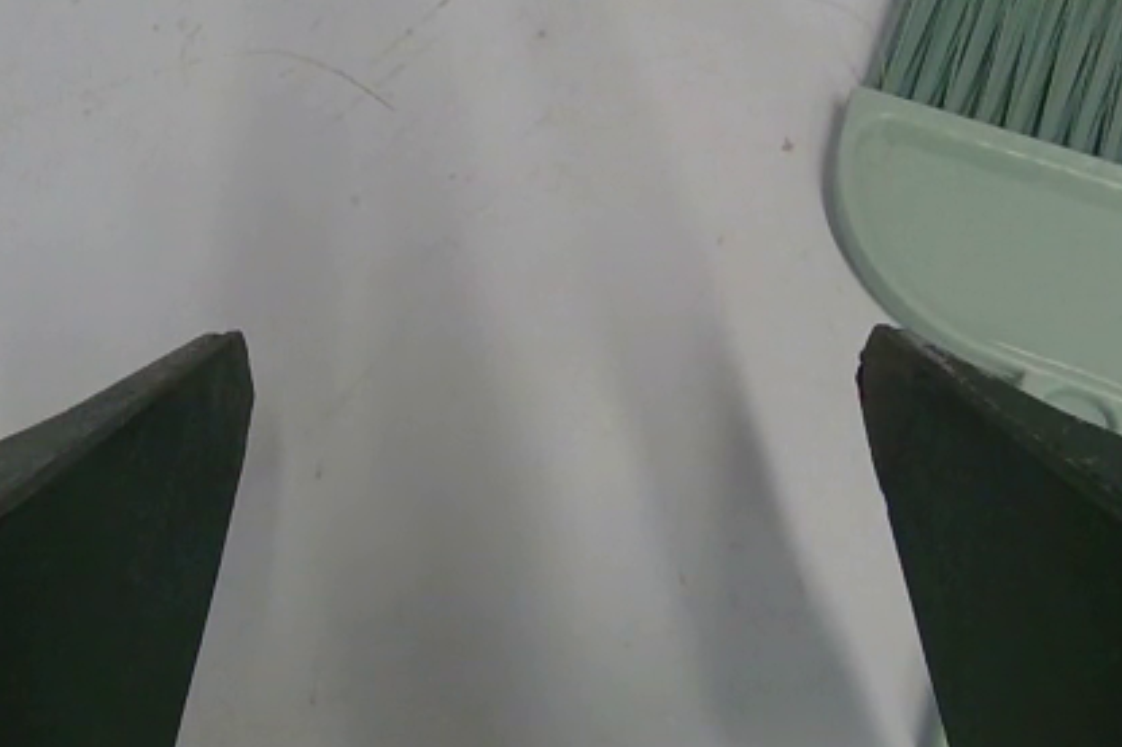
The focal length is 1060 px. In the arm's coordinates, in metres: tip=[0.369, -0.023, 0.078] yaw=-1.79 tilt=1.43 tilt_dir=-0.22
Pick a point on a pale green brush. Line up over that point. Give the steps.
Pale green brush: at (1120, 176)
Spot straight below the gripper: (577, 490)
Offset right in the image ~ 0.117 m
Offset up in the image ~ 0.063 m
Image right, in the arm's axes = (cos(yaw), sin(yaw)) = (cos(-1.79), sin(-1.79)) = (-0.217, -0.976)
Image up, in the arm's axes = (-sin(yaw), cos(yaw)) = (0.976, -0.217)
Move = offset right * image right + offset up * image up = 0.117 * (-0.217, -0.976) + 0.063 * (0.976, -0.217) = (0.036, -0.128) m
Goal = tip + move = (0.369, -0.023) + (0.036, -0.128) = (0.405, -0.151) m
Length of the move = sqrt(0.036**2 + (-0.128)**2) = 0.133 m
Lined up already (within 0.02 m)? 0.133 >= 0.02, so no
